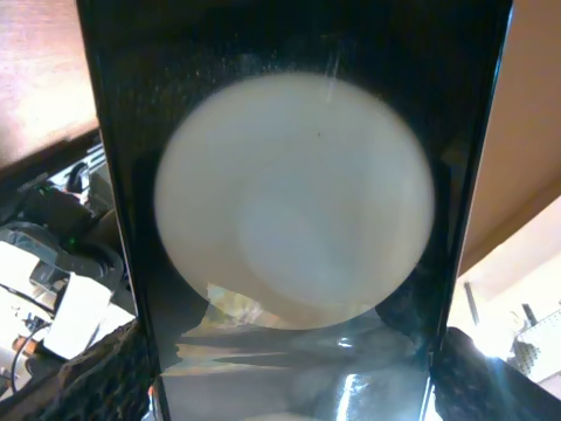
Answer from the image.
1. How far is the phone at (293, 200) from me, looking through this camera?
0.08 metres.
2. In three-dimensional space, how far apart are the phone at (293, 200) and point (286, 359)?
0.04 metres.
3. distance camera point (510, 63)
0.69 metres.
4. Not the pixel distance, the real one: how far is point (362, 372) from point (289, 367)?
0.02 metres.
